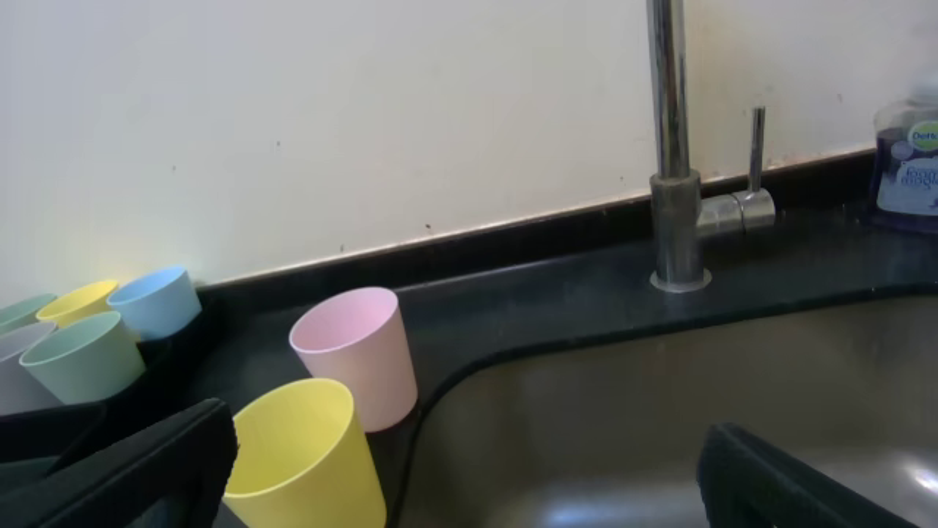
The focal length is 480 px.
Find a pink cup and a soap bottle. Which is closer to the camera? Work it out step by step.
Pink cup: pixel (330, 351), depth ≈ 29.4 cm
Soap bottle: pixel (903, 185), depth ≈ 38.4 cm
Comparison: 29.4 < 38.4
Closer: pink cup
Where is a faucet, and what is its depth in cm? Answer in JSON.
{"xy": [692, 219], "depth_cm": 36.6}
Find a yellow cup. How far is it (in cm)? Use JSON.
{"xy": [82, 302], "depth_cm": 50.7}
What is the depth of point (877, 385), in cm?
35.7
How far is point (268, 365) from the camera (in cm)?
44.4
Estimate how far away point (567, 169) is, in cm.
46.3
